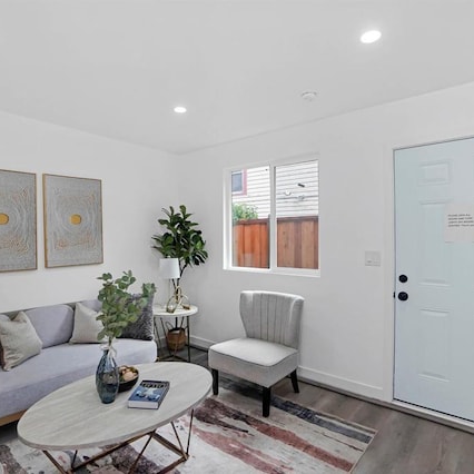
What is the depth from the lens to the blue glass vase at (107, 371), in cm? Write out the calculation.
Edges: (107, 345), (107, 404)
Real size across the view ~ 32.9 cm
Size in pixels = 404 - 345 = 59 px
Focal length ~ 340 px
Distance from the camera = focal length * real size / size in pixels = 340 * 32.9 / 59 = 189.6 cm
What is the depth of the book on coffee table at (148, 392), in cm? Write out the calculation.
Edges: (130, 395), (166, 395)
Real size across the view ~ 20.5 cm
Size in pixels = 166 - 130 = 36 px
Distance from the camera = focal length * real size / size in pixels = 340 * 20.5 / 36 = 193.6 cm
